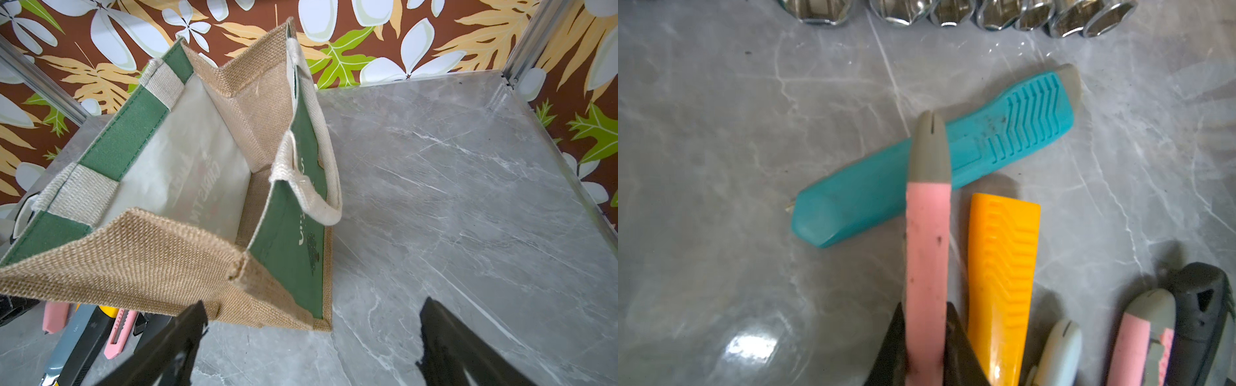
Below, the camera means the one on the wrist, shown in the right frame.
Between the point at <1116, 75> and the point at <714, 190>, which is at greater depth? The point at <1116, 75>
Is the point at <1033, 146> more remote from the camera than the point at <946, 356>? (yes/no) Yes
Range to the point at <865, 168>? 9.0 cm
Of the two, the point at <964, 27> and the point at <706, 162>, which one is farther back? The point at <964, 27>
How much distance lies between the point at <865, 168> and the point at <706, 162>, point to point? 5.8 cm
